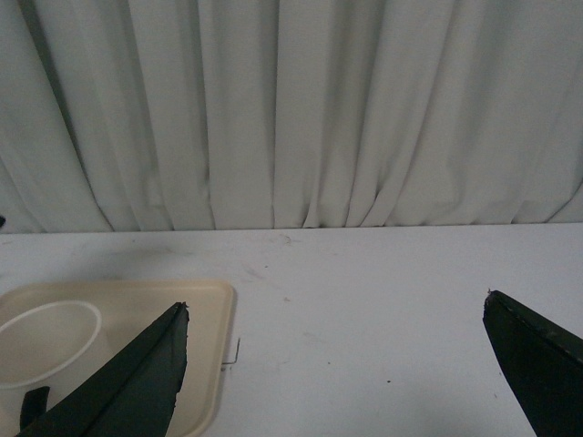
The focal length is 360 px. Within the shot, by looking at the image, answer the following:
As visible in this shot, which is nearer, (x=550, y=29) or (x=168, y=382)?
(x=168, y=382)

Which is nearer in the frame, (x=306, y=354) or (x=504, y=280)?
(x=306, y=354)

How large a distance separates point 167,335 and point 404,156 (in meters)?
0.496

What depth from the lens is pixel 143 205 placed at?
56.6cm

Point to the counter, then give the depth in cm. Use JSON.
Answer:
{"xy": [364, 319], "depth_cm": 44.2}

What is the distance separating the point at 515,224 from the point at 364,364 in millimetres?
434

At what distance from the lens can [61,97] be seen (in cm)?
47.1

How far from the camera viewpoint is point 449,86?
478 mm

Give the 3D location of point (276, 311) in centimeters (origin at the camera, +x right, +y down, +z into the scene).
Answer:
(-1.9, 11.1, 45.1)

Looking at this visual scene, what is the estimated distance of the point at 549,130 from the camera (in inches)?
20.20

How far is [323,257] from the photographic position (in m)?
0.553

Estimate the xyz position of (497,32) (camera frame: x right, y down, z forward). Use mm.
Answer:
(257, -238, 448)

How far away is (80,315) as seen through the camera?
13.31 inches

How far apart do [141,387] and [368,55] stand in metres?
0.483

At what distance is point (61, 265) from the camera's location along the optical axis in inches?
20.88

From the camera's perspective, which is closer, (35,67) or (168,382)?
(168,382)

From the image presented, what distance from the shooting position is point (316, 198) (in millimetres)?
567

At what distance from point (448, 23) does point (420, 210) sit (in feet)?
0.918
